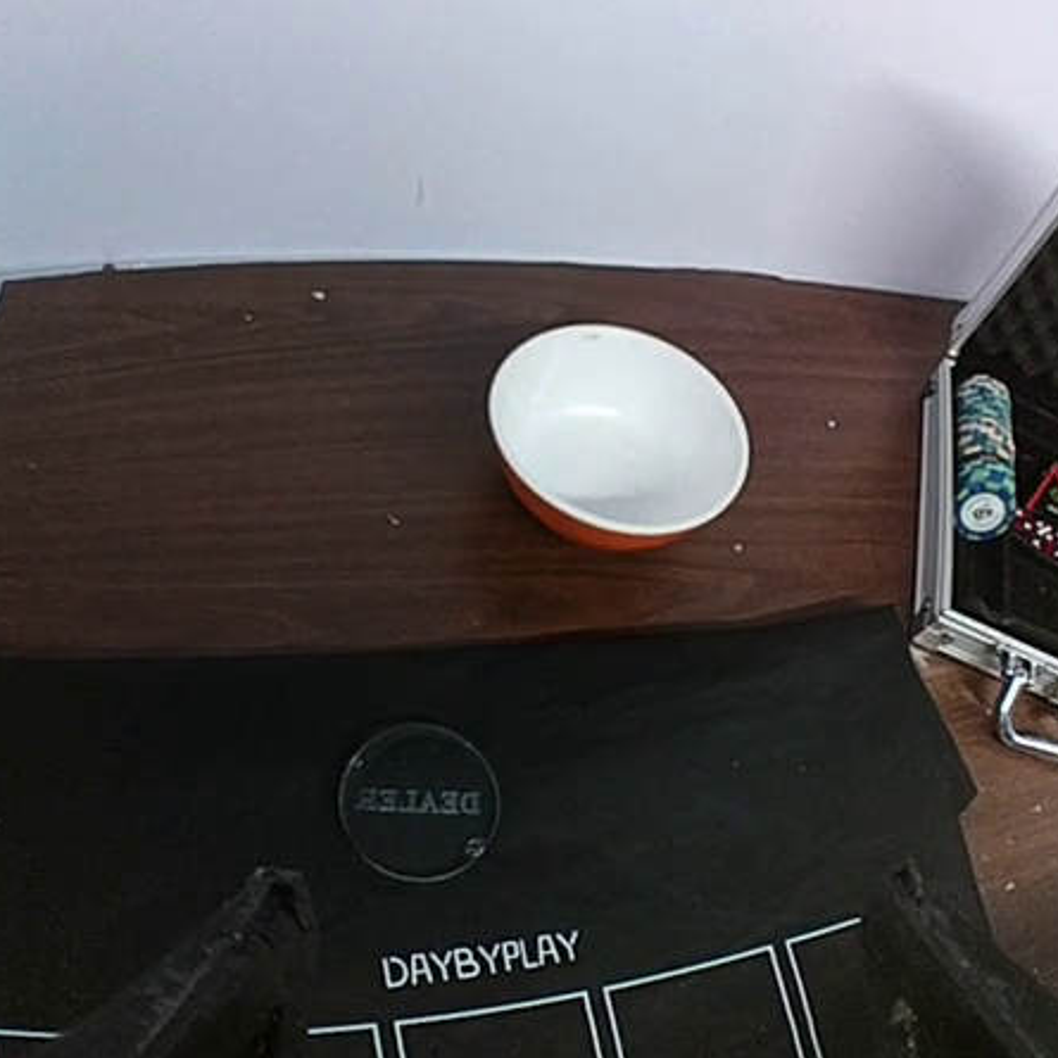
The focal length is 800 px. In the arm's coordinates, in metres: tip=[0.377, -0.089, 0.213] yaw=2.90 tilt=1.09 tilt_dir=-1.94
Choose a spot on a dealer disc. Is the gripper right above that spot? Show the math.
Dealer disc: at (414, 797)
Spot straight below the gripper: (465, 990)
Gap right in the image ~ -0.024 m
Gap up in the image ~ 0.070 m
Image right, in the arm's axes = (cos(yaw), sin(yaw)) = (cos(2.90), sin(2.90)) = (-0.971, 0.239)
Image up, in the arm's axes = (-sin(yaw), cos(yaw)) = (-0.239, -0.971)
Move = gap right * image right + gap up * image up = -0.024 * (-0.971, 0.239) + 0.070 * (-0.239, -0.971) = (0.007, -0.074) m
New position = tip + move = (0.377, -0.089) + (0.007, -0.074) = (0.384, -0.163) m
Length of the move = sqrt(0.007**2 + (-0.074)**2) = 0.074 m
Lined up (within 0.02 m)? 0.074 >= 0.02, so no
